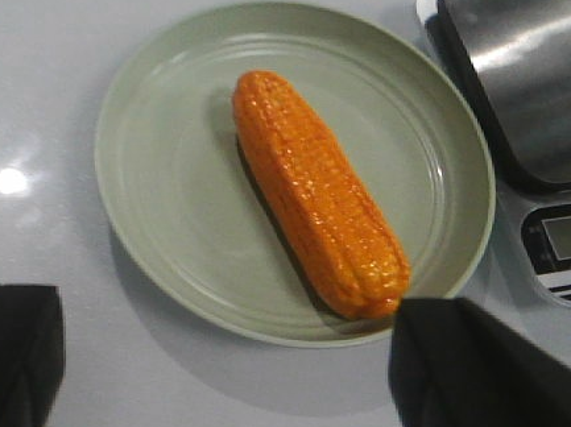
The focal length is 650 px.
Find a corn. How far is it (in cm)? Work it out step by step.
Location: (317, 194)
Edge pixels: (251, 71), (381, 320)
Span in pixels = √((381 - 251)² + (320 - 71)²) = 281 px
True span ≈ 13.2 cm
Distance from the camera = focal length · true span / span in pixels = 650 · 13.2 / 281 = 30.5 cm
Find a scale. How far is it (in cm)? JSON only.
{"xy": [565, 82], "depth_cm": 35.1}
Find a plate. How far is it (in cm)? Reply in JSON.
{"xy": [170, 179], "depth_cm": 32.0}
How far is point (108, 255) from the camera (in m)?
0.305
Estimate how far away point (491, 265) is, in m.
0.332
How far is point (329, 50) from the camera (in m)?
0.371
